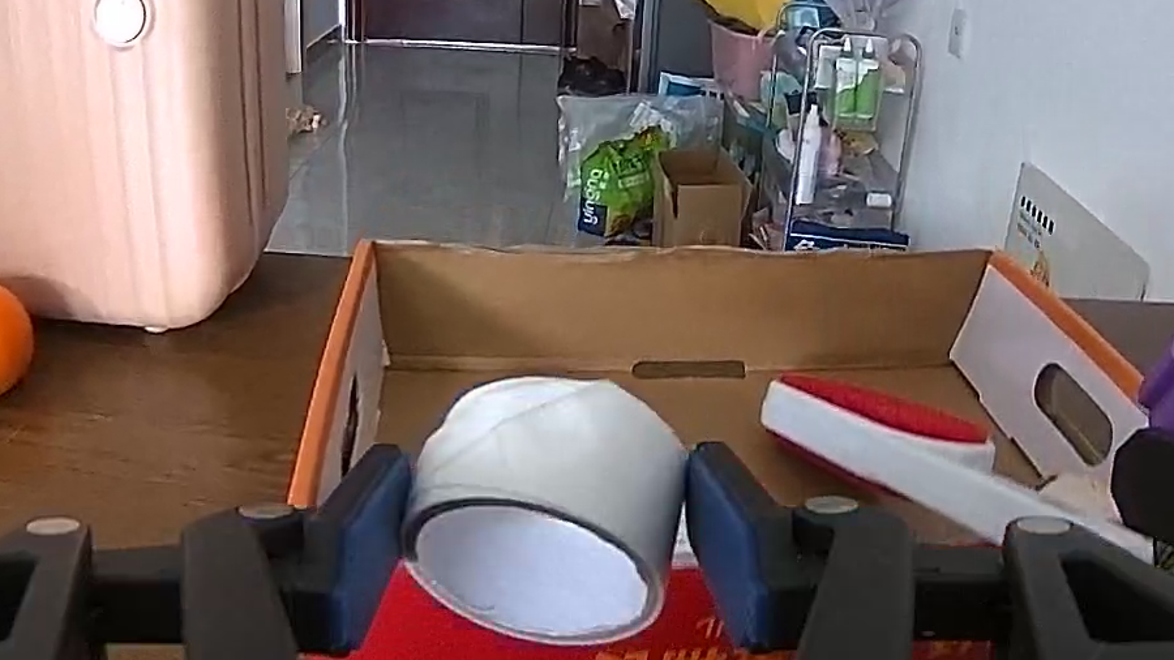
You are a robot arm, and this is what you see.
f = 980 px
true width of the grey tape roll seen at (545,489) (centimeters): 3.9
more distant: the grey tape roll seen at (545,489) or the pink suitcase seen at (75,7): pink suitcase
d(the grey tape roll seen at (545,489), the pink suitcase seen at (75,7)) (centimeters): 38.8
